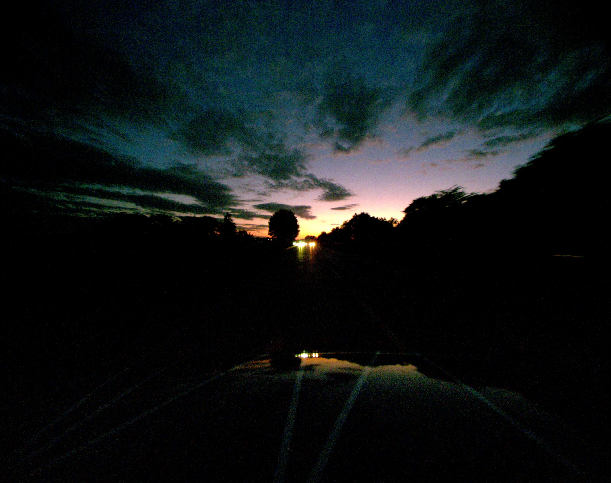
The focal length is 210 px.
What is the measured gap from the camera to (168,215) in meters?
68.1

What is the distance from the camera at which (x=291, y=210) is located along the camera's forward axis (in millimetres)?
70791

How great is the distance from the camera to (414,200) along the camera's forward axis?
40999 mm

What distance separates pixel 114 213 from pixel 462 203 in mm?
83310

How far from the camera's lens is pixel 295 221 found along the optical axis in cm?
7106

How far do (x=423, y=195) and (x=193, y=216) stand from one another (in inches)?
2520

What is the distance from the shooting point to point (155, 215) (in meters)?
64.6

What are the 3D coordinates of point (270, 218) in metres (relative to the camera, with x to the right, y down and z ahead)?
(-11.43, -8.12, 67.70)

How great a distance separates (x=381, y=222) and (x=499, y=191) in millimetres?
24682

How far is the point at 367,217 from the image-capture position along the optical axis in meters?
73.3

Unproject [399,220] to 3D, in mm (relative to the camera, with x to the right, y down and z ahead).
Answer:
(34419, -8560, 79871)

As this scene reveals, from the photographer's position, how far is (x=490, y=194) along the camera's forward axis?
40319mm

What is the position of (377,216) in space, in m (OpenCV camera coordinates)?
(21.03, -8.11, 63.85)

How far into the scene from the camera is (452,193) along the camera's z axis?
29.3m

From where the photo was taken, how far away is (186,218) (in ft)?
224
